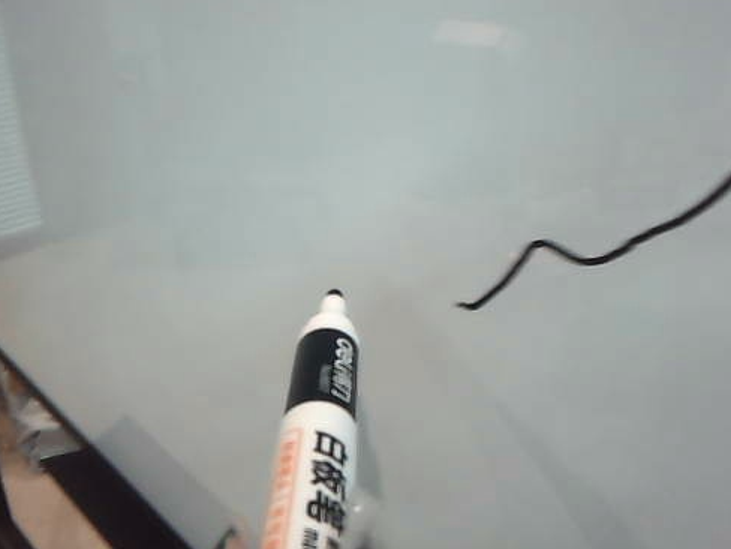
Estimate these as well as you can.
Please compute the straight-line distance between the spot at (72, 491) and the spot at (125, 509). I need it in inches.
1.8 inches or so.
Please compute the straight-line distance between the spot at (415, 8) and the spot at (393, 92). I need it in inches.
1.0 inches or so.
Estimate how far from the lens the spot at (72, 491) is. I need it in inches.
19.9 inches or so.
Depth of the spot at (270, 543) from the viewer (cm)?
That's 9.0 centimetres.
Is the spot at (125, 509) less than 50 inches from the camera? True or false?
True
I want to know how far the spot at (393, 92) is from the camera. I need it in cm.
21.9 centimetres, roughly.
